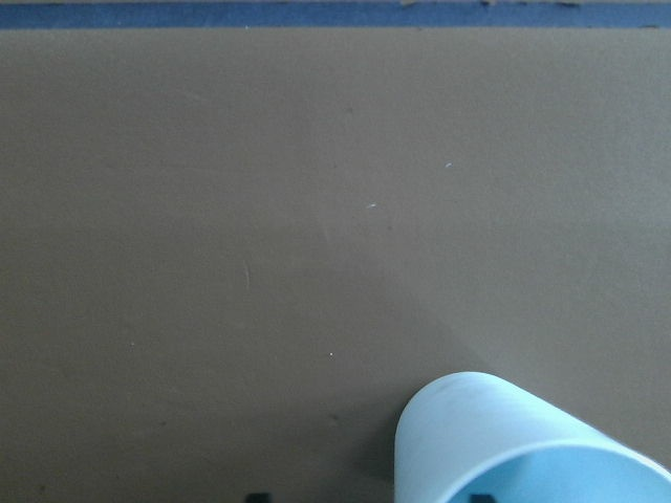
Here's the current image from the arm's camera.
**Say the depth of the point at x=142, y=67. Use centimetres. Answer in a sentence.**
From the lens, the point at x=142, y=67 is about 18.6 centimetres away.

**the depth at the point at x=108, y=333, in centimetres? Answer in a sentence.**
The distance from the camera to the point at x=108, y=333 is 19.1 centimetres.

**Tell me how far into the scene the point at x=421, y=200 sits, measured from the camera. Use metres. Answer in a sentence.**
The estimated depth of the point at x=421, y=200 from the camera is 0.190 metres.

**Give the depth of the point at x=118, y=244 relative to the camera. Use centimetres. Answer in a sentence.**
The distance between the lens and the point at x=118, y=244 is 18.9 centimetres.

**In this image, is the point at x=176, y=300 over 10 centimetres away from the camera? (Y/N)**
Y

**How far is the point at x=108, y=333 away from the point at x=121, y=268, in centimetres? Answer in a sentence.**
From the point at x=108, y=333 to the point at x=121, y=268 it is 2.6 centimetres.

